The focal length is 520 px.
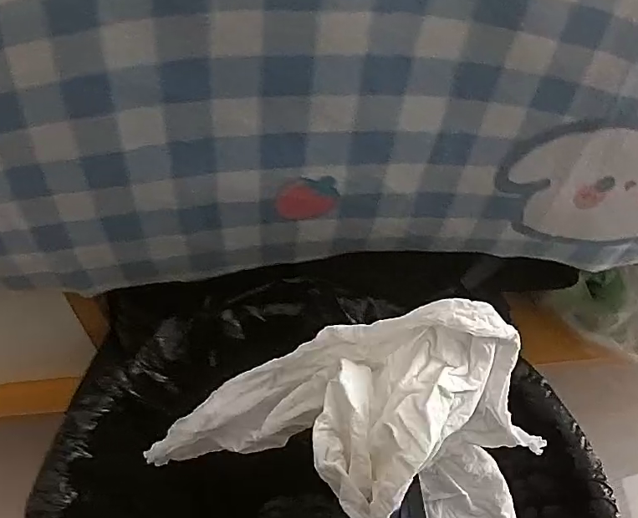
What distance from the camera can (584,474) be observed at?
8.23 inches

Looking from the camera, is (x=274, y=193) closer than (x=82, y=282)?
Yes

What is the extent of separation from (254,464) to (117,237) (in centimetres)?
21.1

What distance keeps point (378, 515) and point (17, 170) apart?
156 millimetres

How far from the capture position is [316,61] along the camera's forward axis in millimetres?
145

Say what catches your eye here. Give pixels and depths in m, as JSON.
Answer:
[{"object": "black bin", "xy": [572, 484], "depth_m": 0.214}, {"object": "crumpled white tissue", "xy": [396, 401], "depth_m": 0.098}]

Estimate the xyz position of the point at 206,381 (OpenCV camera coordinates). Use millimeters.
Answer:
(-59, 62, 259)

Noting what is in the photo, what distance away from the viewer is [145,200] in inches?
6.97

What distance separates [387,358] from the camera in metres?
0.107

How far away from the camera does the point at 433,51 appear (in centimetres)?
14.5

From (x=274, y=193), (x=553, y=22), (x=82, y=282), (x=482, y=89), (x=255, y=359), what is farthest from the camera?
(x=255, y=359)

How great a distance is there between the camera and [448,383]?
0.099 metres

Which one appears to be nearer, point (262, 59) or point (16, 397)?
point (262, 59)

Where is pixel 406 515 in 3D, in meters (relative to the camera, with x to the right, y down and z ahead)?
(0.016, 0.048, 0.087)

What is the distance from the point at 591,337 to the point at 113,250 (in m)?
0.326

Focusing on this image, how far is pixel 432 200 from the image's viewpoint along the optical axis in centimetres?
19.9

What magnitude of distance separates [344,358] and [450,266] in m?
0.228

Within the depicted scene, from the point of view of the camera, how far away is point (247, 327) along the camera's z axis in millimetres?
255
